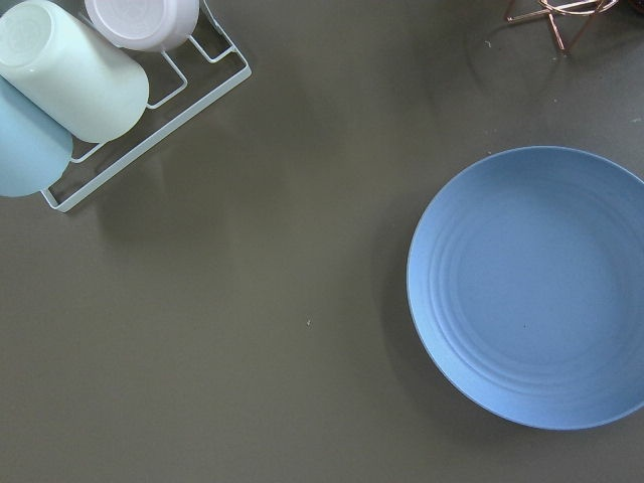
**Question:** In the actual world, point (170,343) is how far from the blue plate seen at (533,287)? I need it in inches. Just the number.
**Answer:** 12.6

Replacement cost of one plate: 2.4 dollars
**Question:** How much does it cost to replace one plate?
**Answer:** 2.4 dollars

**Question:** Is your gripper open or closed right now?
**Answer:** Can't tell, it's not in view

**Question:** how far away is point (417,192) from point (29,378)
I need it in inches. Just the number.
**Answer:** 15.4

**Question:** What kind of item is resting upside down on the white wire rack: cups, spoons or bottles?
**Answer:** Cups

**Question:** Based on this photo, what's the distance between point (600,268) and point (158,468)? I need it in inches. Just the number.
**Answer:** 16.2

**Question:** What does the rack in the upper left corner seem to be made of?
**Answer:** It seems to be made of white-coated metal wire.

